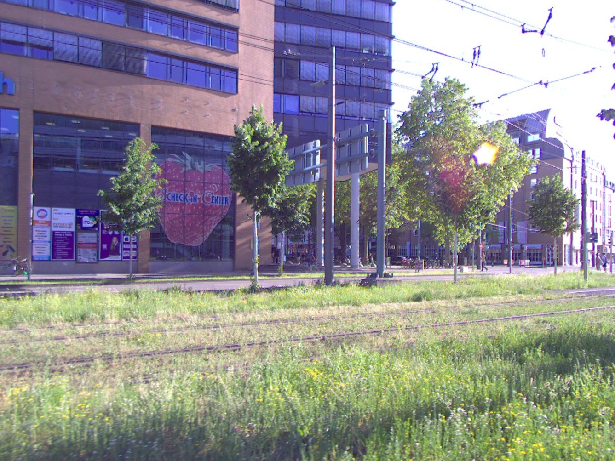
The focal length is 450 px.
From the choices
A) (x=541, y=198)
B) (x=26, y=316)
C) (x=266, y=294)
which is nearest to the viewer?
(x=26, y=316)

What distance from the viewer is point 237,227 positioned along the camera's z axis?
35980mm

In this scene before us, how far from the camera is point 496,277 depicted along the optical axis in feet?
77.4

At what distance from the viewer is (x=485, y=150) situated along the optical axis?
151 feet

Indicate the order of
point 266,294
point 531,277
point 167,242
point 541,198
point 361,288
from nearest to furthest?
point 266,294
point 361,288
point 531,277
point 541,198
point 167,242

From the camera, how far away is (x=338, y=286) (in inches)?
677

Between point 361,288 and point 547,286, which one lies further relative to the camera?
point 547,286

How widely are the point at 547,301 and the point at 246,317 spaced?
10403 millimetres

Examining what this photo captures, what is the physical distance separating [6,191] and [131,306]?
74.5ft

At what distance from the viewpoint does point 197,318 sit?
1049 cm

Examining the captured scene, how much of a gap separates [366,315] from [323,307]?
173cm

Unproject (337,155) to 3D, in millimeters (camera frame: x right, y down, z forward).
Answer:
(1430, -3555, 22700)

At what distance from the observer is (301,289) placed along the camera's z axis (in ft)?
51.5

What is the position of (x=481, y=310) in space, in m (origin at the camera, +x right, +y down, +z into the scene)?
(4.79, 2.15, 12.88)

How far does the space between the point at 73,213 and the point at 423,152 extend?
36.0m

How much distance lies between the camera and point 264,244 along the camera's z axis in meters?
37.5

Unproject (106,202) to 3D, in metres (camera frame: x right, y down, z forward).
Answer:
(-11.42, -1.53, 24.88)

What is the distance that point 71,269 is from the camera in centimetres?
2969

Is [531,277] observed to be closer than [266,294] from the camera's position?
No

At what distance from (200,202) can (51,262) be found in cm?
1121

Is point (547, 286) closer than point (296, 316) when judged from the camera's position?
No

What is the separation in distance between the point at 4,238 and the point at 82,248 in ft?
15.4

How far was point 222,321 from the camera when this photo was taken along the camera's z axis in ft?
31.8
